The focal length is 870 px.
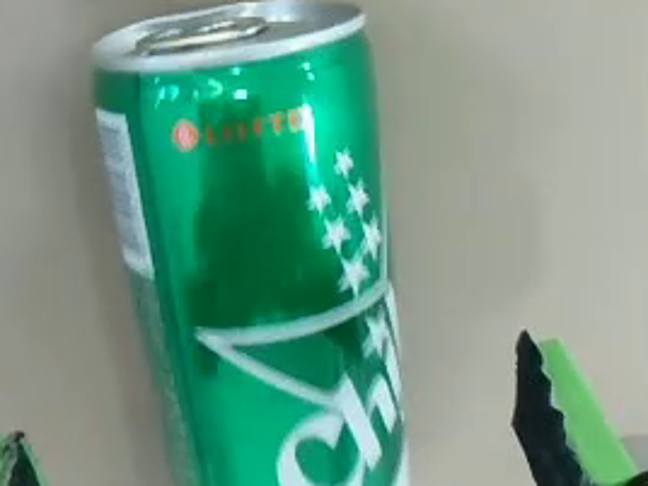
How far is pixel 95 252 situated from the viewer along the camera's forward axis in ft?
0.63

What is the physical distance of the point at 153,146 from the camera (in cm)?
13.8

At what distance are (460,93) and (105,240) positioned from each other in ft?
0.29

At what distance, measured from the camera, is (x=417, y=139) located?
0.20m

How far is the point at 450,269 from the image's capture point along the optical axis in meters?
0.22

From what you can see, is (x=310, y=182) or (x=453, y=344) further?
(x=453, y=344)

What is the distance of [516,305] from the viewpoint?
0.23 m

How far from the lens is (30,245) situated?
0.611 ft

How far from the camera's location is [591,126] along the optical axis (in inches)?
8.33

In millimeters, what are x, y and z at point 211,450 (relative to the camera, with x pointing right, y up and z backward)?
(-21, -40, -162)

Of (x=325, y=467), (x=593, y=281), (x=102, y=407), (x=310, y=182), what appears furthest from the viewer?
(x=593, y=281)

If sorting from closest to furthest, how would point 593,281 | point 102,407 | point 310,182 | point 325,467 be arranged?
point 310,182 < point 325,467 < point 102,407 < point 593,281

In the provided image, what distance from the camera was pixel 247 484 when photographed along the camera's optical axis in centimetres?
16.3

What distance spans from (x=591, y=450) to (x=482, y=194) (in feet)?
0.35

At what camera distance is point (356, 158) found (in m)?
0.15

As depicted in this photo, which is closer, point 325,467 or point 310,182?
point 310,182

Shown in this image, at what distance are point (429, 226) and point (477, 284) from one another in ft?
0.07

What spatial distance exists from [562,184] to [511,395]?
60 mm

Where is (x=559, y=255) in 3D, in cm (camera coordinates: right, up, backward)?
(6.2, -0.4, -22.3)

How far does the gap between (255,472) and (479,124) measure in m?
0.10

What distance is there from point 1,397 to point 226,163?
0.10 m

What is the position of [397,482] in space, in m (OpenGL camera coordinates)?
(0.016, -0.050, -0.178)

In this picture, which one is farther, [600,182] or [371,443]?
[600,182]
